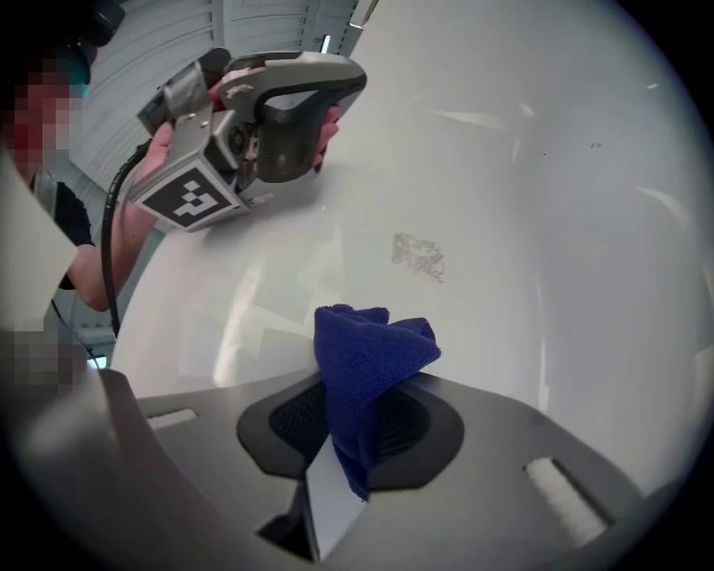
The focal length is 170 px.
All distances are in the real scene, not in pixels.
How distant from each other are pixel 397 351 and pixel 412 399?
0.023 metres

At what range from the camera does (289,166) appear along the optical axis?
103 mm

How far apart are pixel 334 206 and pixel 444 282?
5.41 inches

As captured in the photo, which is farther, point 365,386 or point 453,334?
point 453,334

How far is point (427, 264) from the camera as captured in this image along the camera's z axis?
6.40 inches

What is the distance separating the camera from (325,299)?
0.442 ft

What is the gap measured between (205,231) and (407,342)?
0.202m

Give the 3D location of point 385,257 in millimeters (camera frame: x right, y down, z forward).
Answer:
(27, -25, 157)

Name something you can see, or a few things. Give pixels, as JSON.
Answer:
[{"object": "folded blue cloth", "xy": [368, 346]}]

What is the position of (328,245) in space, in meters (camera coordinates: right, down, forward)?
(-0.025, -0.034, 0.150)

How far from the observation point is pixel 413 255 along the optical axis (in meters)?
0.163

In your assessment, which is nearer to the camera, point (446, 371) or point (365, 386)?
point (365, 386)

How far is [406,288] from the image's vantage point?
0.494 ft

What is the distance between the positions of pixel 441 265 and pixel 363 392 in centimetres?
14.4

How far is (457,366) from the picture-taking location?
0.136 m

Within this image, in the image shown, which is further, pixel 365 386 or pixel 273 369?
pixel 273 369

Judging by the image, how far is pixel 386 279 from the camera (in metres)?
0.150

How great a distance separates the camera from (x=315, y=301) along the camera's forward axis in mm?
132
